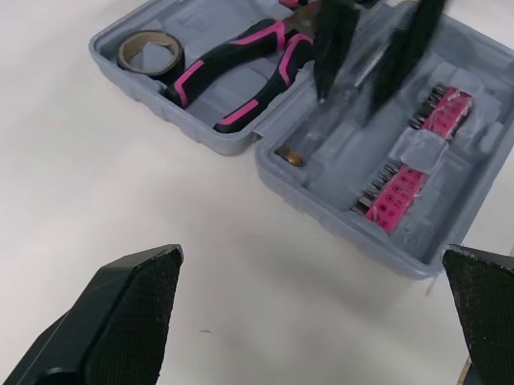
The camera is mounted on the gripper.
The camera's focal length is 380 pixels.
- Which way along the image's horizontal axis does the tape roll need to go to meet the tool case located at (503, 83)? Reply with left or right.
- Right
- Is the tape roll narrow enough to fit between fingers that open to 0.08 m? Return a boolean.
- True
